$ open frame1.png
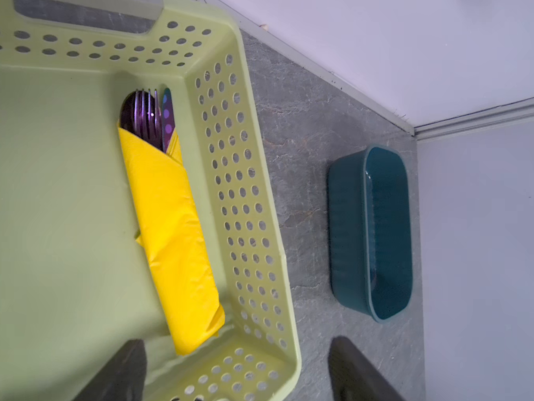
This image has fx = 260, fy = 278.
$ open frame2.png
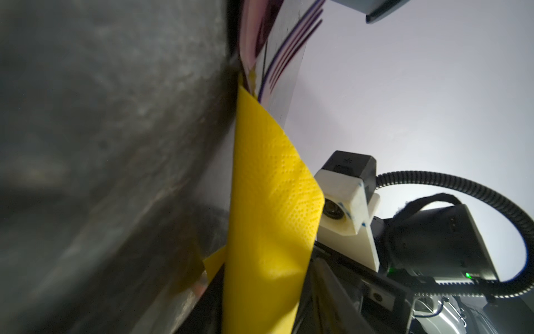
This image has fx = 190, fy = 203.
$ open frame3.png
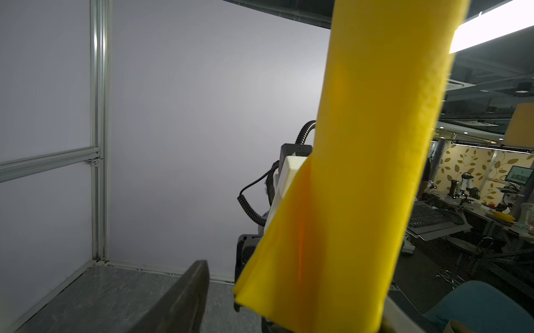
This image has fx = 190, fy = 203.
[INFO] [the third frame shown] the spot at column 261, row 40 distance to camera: 25.1in
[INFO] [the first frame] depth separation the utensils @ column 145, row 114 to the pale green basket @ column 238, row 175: 1.6in
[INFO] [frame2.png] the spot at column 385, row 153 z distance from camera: 22.6in
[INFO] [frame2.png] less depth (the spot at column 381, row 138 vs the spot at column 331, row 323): the spot at column 331, row 323
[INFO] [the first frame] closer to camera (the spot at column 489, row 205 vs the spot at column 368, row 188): the spot at column 368, row 188
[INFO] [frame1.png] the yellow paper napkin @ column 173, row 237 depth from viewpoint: 8.9in
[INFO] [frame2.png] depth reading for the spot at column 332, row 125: 22.2in
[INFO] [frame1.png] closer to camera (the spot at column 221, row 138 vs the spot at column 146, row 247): the spot at column 146, row 247
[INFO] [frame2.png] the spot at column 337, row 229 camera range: 4.7in
